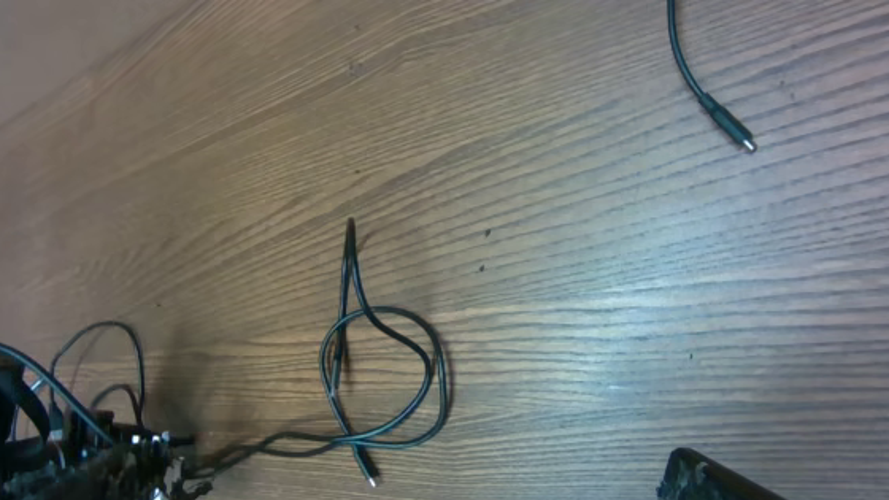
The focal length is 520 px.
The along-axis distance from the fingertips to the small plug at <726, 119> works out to 23.4cm.
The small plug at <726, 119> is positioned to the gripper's right.
